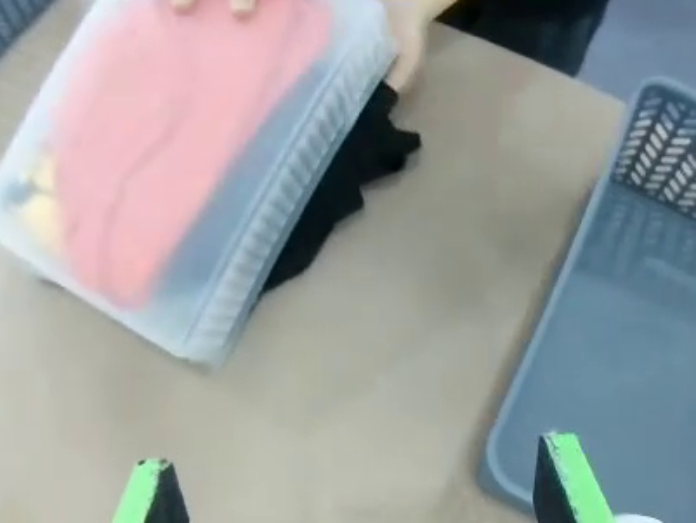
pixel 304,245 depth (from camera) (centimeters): 47.3
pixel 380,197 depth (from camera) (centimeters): 50.8
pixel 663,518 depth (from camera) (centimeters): 39.2
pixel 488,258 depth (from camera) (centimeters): 48.4
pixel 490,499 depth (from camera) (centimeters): 41.0
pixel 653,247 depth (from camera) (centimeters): 47.8
